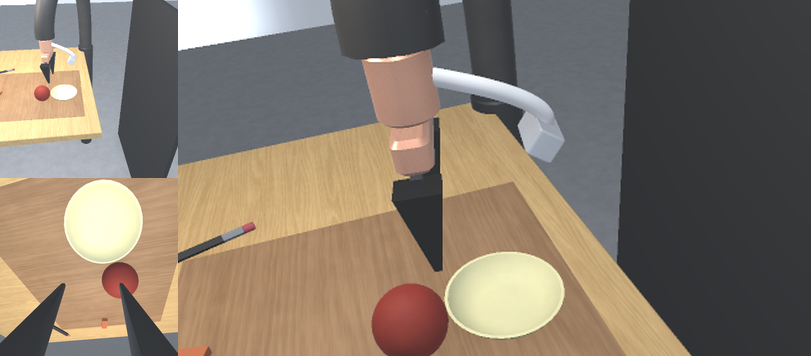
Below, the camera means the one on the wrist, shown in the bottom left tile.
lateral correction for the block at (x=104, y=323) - Right.
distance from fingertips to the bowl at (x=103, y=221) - 0.100 m.
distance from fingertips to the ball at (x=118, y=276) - 0.047 m.
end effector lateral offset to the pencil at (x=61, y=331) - Left by 0.131 m.
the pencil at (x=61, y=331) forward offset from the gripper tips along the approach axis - 0.065 m.
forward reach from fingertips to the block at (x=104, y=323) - 0.063 m.
